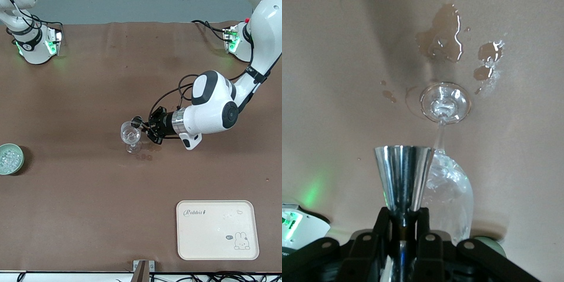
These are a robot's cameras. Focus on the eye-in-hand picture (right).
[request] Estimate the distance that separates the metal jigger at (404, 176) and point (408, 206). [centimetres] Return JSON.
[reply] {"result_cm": 1.9}
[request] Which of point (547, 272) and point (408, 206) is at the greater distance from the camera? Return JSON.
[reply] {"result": "point (547, 272)"}
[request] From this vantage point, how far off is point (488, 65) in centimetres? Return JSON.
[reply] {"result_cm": 25.9}
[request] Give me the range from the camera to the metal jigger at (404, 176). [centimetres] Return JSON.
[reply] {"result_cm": 13.4}
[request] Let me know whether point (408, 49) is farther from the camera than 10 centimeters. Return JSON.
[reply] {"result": true}
